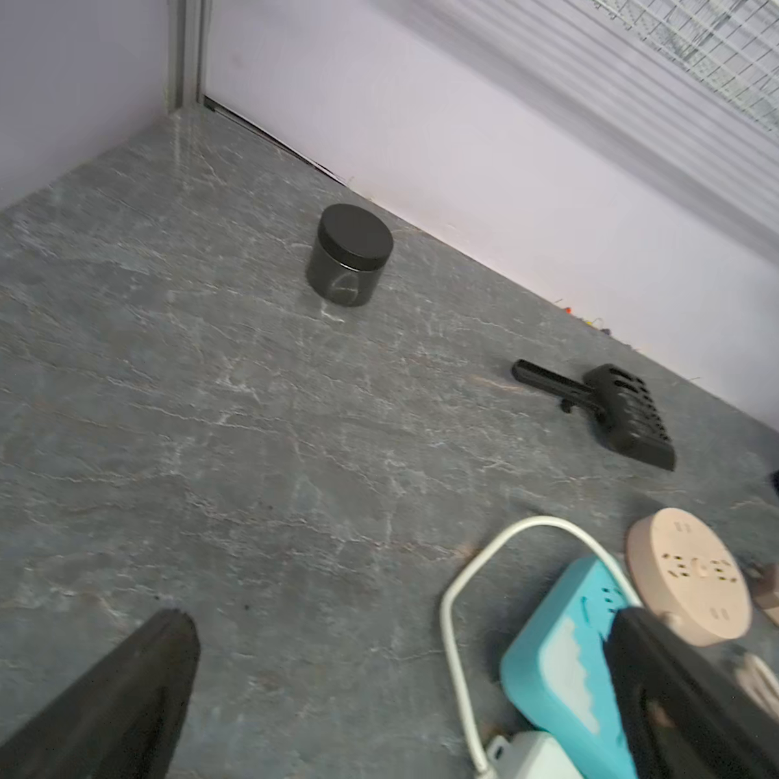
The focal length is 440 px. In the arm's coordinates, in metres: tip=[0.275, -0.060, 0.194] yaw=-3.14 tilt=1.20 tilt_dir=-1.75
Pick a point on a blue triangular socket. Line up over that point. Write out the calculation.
Blue triangular socket: at (561, 667)
Spot straight below the gripper: (241, 712)
Error right in the picture ≈ 0.167 m
Error up in the picture ≈ 0.022 m
Picture right, in the arm's axes = (cos(yaw), sin(yaw)) = (cos(-3.14), sin(-3.14)) = (-1.000, -0.002)
Picture up, in the arm's axes = (-sin(yaw), cos(yaw)) = (0.002, -1.000)
Move = error right × picture right + error up × picture up = 0.167 × (-1.000, -0.002) + 0.022 × (0.002, -1.000) = (-0.167, -0.022) m
New position = tip + move = (0.275, -0.060) + (-0.167, -0.022) = (0.108, -0.082) m
Distance to move = √((-0.167)² + (-0.022)²) = 0.168 m
Lined up before the move (within 0.02 m)? 0.168 ≥ 0.02, so no
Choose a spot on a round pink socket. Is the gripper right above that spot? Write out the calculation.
Round pink socket: at (689, 573)
Spot straight below the gripper: (241, 712)
Error right in the picture ≈ 0.333 m
Error up in the picture ≈ 0.095 m
Picture right, in the arm's axes = (cos(yaw), sin(yaw)) = (cos(-3.14), sin(-3.14)) = (-1.000, -0.002)
Picture up, in the arm's axes = (-sin(yaw), cos(yaw)) = (0.002, -1.000)
Move = error right × picture right + error up × picture up = 0.333 × (-1.000, -0.002) + 0.095 × (0.002, -1.000) = (-0.333, -0.096) m
New position = tip + move = (0.275, -0.060) + (-0.333, -0.096) = (-0.058, -0.156) m
Distance to move = √((-0.333)² + (-0.096)²) = 0.347 m
Lined up (within 0.02 m)? 0.347 ≥ 0.02, so no
